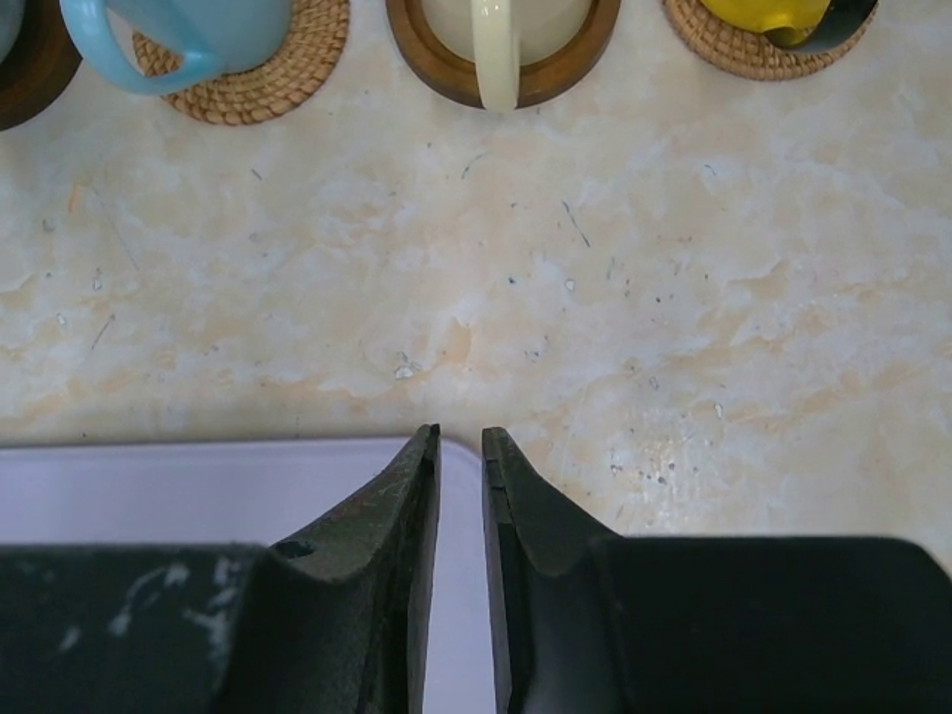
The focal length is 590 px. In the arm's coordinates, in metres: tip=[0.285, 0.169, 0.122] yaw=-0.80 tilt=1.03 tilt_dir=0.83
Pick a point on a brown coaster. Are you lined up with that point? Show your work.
Brown coaster: at (448, 73)
Going straight down, the gripper lands at: (485, 446)
Error right in the picture: about -0.017 m
Error up in the picture: about 0.167 m
Picture right, in the arm's axes = (cos(yaw), sin(yaw)) = (cos(-0.80), sin(-0.80)) = (0.697, -0.717)
Picture up, in the arm's axes = (-sin(yaw), cos(yaw)) = (0.717, 0.697)
Move = error right * picture right + error up * picture up = -0.017 * (0.697, -0.717) + 0.167 * (0.717, 0.697) = (0.108, 0.129) m
New position = tip + move = (0.285, 0.169) + (0.108, 0.129) = (0.393, 0.298) m
Distance to move = sqrt(0.108^2 + 0.129^2) = 0.168 m
Lined up (within 0.02 m)? 0.168 >= 0.02, so no
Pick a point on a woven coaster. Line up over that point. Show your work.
Woven coaster: at (256, 95)
Going straight down, the gripper lands at: (485, 446)
Error right in the picture: about -0.108 m
Error up in the picture: about 0.163 m
Picture right, in the arm's axes = (cos(yaw), sin(yaw)) = (cos(-0.80), sin(-0.80)) = (0.697, -0.717)
Picture up, in the arm's axes = (-sin(yaw), cos(yaw)) = (0.717, 0.697)
Move = error right * picture right + error up * picture up = -0.108 * (0.697, -0.717) + 0.163 * (0.717, 0.697) = (0.042, 0.191) m
New position = tip + move = (0.285, 0.169) + (0.042, 0.191) = (0.327, 0.360) m
Distance to move = sqrt(0.042^2 + 0.191^2) = 0.196 m
Lined up to begin with (within 0.02 m)? 0.196 >= 0.02, so no
